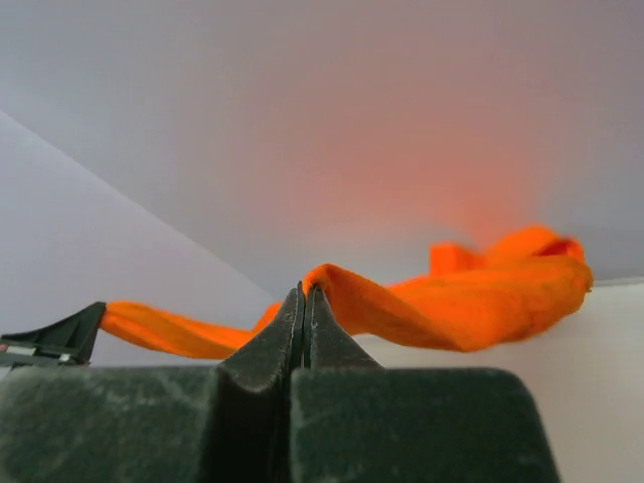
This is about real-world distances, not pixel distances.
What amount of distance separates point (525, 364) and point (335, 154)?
0.460 metres

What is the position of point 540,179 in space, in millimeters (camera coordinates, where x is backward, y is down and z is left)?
(-519, -85, -286)

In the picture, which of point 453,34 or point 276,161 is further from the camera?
point 276,161

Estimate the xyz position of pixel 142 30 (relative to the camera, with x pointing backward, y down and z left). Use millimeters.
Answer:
(-521, -284, 243)

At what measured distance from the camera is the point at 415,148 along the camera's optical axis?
54.5 cm

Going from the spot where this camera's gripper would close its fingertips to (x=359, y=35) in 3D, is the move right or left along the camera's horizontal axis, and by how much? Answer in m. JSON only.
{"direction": "right", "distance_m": 0.045}

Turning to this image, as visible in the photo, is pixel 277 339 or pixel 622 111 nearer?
pixel 277 339

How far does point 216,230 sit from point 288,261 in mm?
184

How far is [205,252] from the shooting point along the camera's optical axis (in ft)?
3.434

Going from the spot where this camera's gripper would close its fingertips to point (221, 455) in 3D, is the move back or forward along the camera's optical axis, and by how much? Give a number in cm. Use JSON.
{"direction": "back", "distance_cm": 11.1}

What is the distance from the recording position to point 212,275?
1.051 m

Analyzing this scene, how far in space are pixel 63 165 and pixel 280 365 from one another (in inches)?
37.76

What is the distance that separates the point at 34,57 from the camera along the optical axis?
63.3 cm

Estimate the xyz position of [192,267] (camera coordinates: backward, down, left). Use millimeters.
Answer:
(-1015, 61, 340)

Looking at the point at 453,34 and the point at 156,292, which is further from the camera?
the point at 156,292

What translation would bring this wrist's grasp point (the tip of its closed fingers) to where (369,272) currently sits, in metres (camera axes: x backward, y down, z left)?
(-0.725, 0.043, -0.105)

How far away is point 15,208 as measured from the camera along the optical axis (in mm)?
765

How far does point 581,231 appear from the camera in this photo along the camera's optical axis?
57.1cm

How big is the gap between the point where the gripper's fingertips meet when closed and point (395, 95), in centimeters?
40.3

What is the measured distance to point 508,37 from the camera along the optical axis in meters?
0.390

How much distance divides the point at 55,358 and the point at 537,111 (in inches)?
25.73

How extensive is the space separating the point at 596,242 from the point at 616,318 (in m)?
0.125

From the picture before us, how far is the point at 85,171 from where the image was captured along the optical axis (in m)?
0.869

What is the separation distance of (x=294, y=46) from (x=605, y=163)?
15.70 inches

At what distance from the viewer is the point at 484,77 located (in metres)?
0.431

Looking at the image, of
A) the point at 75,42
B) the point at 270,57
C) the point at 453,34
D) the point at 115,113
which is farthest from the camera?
the point at 115,113

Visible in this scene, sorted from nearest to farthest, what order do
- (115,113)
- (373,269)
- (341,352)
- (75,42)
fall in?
1. (341,352)
2. (75,42)
3. (115,113)
4. (373,269)
